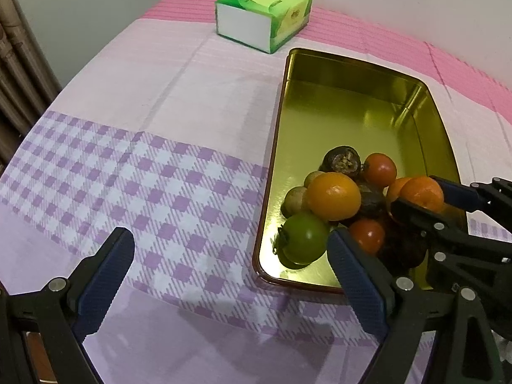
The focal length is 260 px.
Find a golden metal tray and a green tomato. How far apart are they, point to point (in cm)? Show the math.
Golden metal tray: at (335, 99), depth ≈ 27.6 cm
Green tomato: at (302, 235), depth ≈ 16.3 cm
Offset across the image ≈ 14.0 cm
Depth offset = 27.6 - 16.3 = 11.3 cm
Straight-line distance = √(offset across the image² + depth offset²) = √(14.0² + 11.3²) = 18.0 cm
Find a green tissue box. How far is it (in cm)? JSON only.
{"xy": [265, 14], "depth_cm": 28.9}
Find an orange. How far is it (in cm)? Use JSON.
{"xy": [333, 194], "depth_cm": 16.3}
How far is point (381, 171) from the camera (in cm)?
19.7
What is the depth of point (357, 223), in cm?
17.6
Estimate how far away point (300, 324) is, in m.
0.156
